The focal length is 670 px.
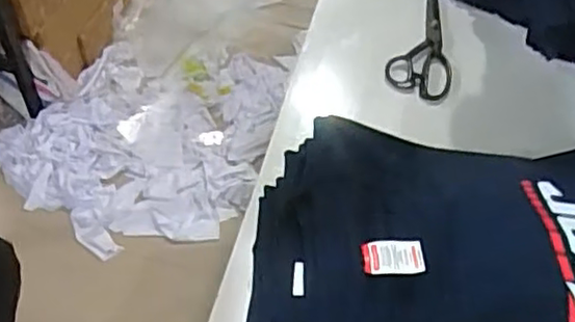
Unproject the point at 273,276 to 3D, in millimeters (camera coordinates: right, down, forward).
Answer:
(-12, 101, 580)

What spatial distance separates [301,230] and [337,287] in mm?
77

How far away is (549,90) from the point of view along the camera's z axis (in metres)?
0.812

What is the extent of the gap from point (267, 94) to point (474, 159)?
1421mm

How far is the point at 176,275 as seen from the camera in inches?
66.32

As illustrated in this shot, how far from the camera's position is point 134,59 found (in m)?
2.172

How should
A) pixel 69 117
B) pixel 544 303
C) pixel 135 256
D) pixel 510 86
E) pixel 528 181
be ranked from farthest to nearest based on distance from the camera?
pixel 69 117 → pixel 135 256 → pixel 510 86 → pixel 528 181 → pixel 544 303

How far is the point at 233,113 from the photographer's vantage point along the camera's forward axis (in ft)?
6.560

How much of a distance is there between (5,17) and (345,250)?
1520 mm

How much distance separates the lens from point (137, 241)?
174.6cm

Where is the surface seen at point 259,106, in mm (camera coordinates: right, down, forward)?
(-86, -163, 2014)

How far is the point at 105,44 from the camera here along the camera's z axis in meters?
2.192

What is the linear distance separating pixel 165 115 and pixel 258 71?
32.4cm

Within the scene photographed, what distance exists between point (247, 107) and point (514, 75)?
1.245m

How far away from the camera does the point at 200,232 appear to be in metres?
1.750

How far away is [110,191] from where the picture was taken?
1.804 m

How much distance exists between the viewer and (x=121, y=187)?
181.4 centimetres

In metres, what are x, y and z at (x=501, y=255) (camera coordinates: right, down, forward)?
(0.167, 0.074, 0.541)

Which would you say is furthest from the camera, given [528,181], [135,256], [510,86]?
[135,256]

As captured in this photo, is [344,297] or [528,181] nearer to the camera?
[344,297]

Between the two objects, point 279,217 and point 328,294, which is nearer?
point 328,294

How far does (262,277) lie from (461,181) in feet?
0.652

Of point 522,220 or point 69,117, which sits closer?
point 522,220
